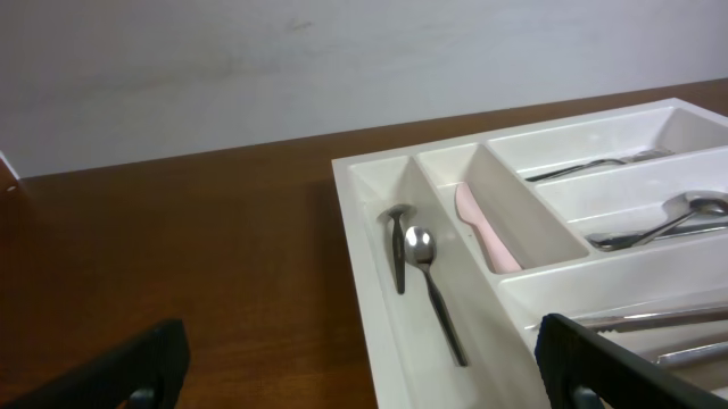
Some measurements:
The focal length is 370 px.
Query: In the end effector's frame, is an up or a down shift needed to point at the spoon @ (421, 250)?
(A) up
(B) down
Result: B
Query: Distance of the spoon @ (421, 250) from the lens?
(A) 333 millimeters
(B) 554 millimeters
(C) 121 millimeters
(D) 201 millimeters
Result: A
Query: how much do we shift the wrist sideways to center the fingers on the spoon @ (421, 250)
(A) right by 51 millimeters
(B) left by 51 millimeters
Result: A
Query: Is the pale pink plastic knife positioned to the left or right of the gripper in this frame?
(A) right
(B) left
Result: A
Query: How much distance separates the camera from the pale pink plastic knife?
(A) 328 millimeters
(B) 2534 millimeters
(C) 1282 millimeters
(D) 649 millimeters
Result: A
